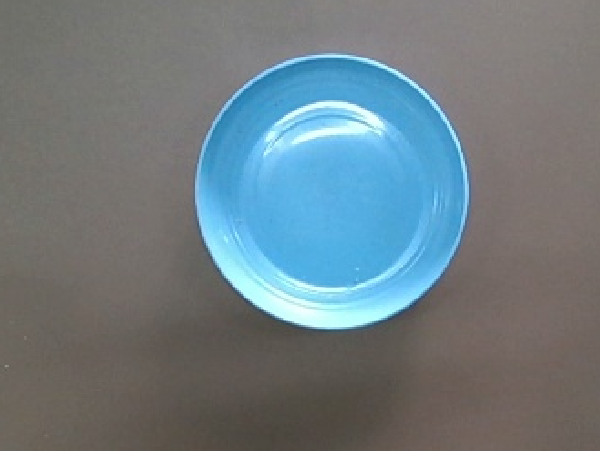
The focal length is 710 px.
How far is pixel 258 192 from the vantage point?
1.773ft

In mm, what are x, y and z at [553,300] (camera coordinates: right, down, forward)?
(203, 60, 550)

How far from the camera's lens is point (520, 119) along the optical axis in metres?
0.537

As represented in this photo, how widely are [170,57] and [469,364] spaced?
32.7 cm

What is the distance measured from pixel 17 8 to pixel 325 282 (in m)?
0.295

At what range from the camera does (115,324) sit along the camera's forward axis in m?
0.559

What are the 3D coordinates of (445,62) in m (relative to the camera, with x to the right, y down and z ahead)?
(0.109, -0.119, 0.535)

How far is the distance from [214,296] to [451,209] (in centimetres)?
19.4

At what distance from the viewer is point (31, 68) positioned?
1.779ft

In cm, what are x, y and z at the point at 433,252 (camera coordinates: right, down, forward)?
(10.0, 2.1, 52.8)

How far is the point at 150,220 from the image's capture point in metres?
0.551

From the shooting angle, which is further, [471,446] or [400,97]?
[471,446]

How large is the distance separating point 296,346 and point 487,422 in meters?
0.171

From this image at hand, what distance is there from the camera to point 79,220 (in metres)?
0.552

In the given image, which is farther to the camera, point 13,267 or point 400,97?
point 13,267

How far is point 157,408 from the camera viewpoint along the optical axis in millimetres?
565

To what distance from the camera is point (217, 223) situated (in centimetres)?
53.3

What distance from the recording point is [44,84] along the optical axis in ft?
1.782

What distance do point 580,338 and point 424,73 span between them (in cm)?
24.4

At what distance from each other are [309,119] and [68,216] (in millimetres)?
196
